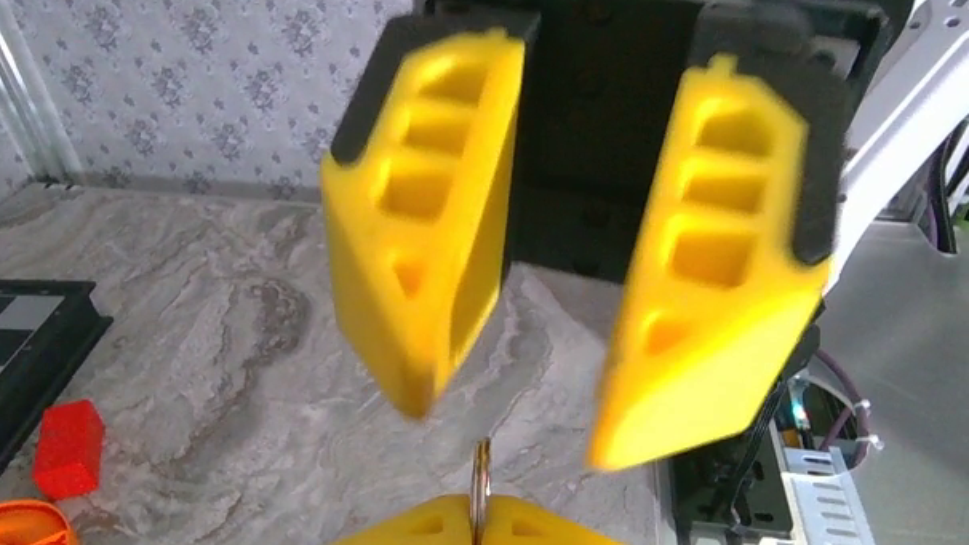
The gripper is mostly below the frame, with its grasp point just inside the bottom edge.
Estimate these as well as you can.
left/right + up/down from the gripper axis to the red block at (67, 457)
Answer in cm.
The sideways and vertical offset from the gripper's axis to the red block at (67, 457) is 26.1 centimeters to the left and 19.3 centimeters down.
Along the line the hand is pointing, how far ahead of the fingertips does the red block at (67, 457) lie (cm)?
The remaining forward travel before the fingers are even with the red block at (67, 457) is 24.6 centimeters.
